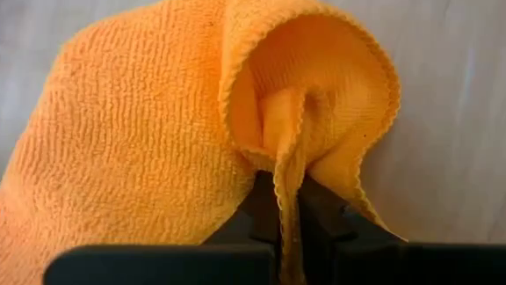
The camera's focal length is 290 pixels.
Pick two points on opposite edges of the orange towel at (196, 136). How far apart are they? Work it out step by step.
True span ≈ 12.5 cm
Endpoints: (21, 137), (381, 135)
Span in pixels = sqrt((381 - 21)^2 + (137 - 135)^2) = 360 px
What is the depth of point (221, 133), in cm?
9.8
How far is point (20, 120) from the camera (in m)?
0.150
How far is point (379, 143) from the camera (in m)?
0.103
